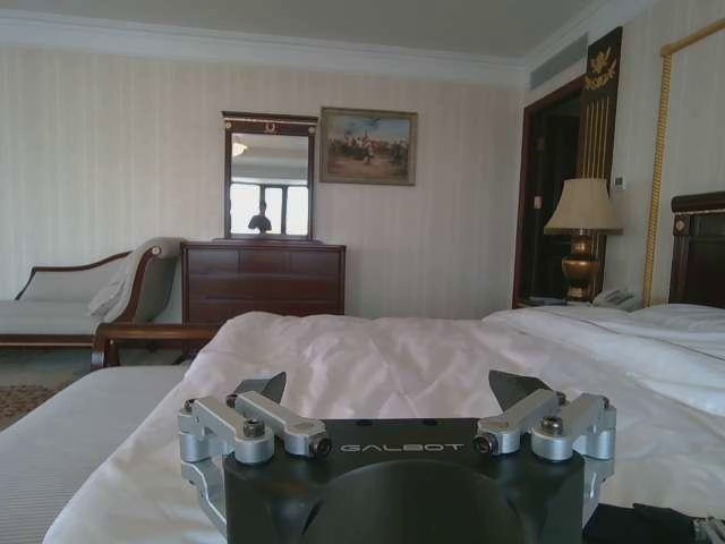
the depth at the spot at pixel (x=706, y=139)?
Its depth is about 7 ft.
distance from the spot at pixel (x=107, y=363) to the spot at pixel (x=57, y=73)?
It comes to 9 ft.
I want the one farther from the camera, the spot at pixel (x=306, y=82) or the spot at pixel (x=107, y=363).
The spot at pixel (x=306, y=82) is further.
